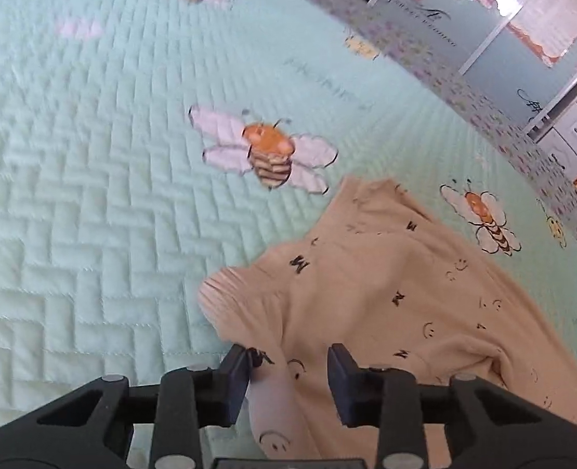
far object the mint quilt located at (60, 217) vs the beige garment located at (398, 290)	The beige garment.
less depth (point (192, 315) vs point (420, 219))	Point (192, 315).
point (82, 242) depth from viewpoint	20 cm.
